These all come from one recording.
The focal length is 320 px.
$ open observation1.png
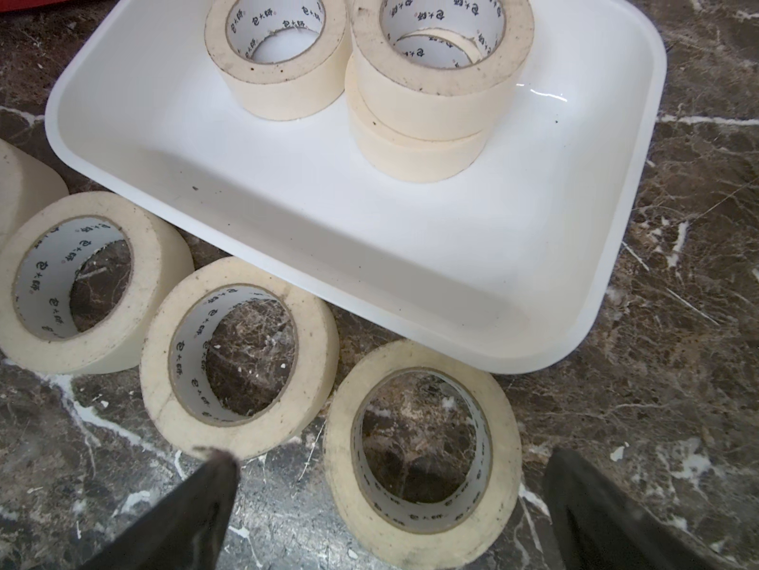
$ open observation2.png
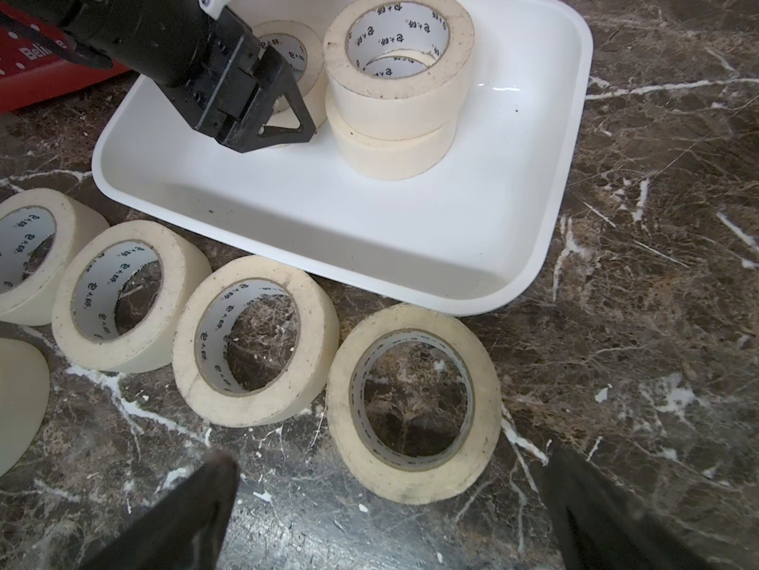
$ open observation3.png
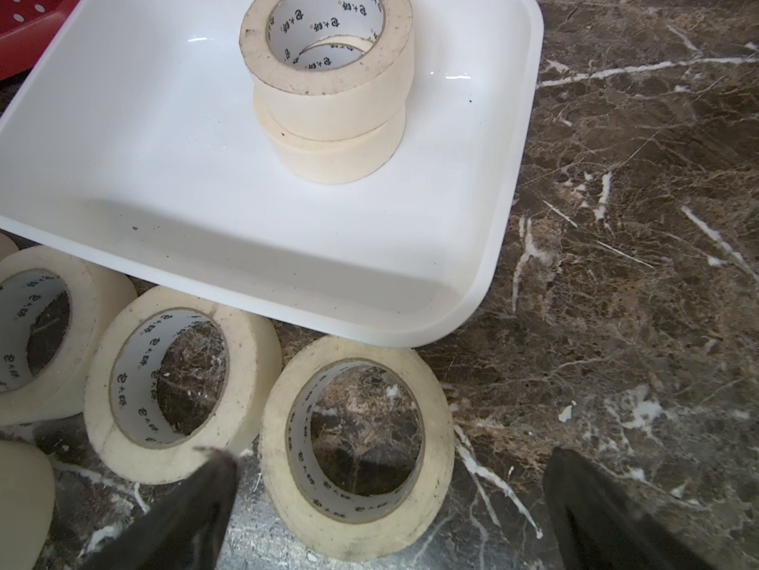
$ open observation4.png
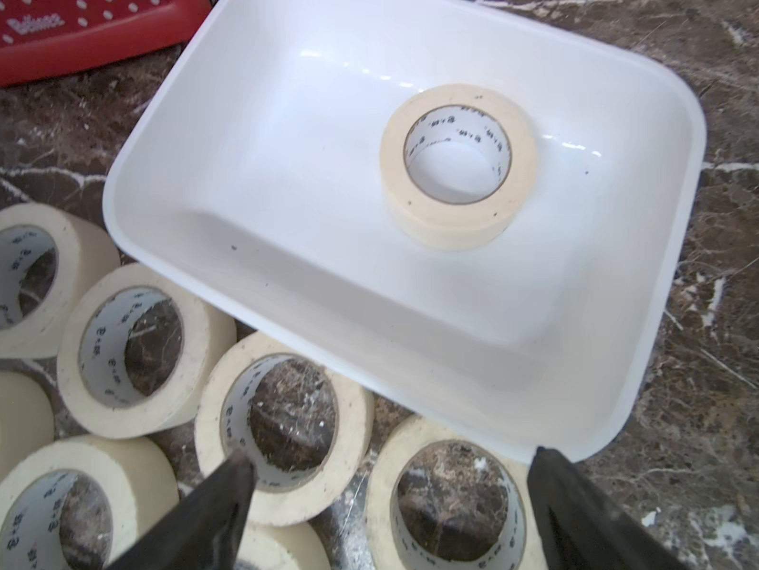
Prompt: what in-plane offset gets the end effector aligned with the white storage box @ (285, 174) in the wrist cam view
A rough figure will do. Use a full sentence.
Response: To aim the arm at the white storage box @ (285, 174), jog it 101mm to the left and 41mm up.

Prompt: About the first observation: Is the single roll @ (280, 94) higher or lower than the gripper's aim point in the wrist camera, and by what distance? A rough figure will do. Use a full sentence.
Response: In the eye-in-hand camera, the up/down gap between the gripper's aim and the single roll @ (280, 94) is 100mm up.

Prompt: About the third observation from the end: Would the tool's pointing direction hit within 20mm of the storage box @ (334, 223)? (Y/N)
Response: N.

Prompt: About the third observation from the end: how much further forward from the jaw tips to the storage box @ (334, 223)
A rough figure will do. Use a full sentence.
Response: Counting only the direction the gripper points, the storage box @ (334, 223) is ahead of the jaw tips by 219mm.

